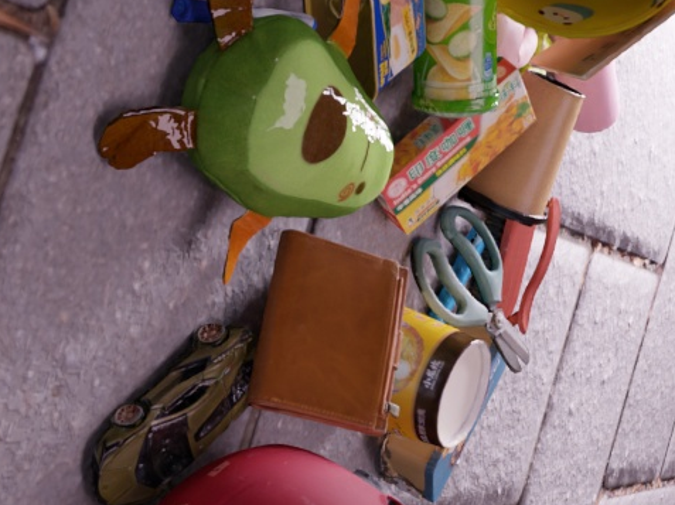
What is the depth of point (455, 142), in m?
1.087
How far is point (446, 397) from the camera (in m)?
1.201
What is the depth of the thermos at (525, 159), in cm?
119.9
